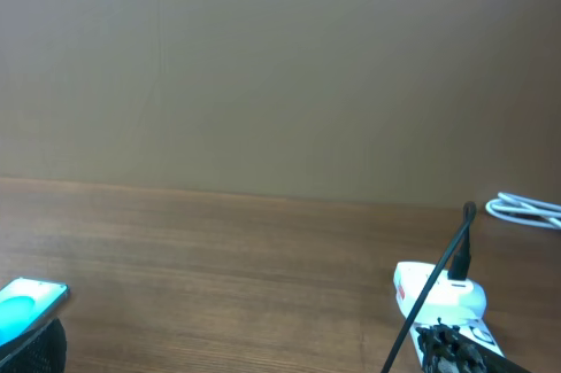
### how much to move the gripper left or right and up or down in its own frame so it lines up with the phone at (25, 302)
You'd move 22.1 centimeters to the left and 17.1 centimeters down.

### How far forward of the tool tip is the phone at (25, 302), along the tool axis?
Roughly 22.2 centimeters.

